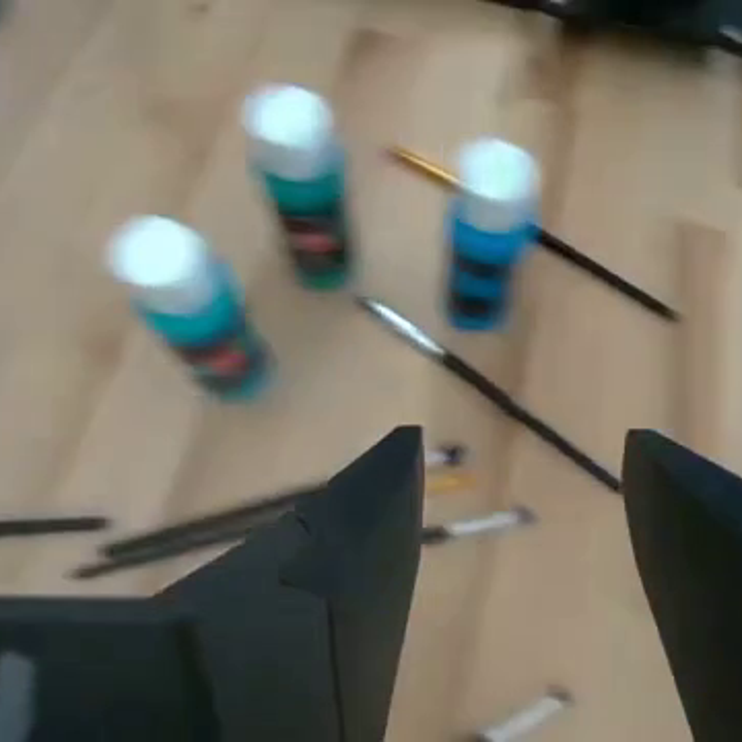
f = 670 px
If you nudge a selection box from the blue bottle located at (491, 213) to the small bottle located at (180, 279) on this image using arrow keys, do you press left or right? Left
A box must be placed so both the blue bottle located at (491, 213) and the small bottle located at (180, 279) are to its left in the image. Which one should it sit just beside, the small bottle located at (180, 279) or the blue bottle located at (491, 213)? The blue bottle
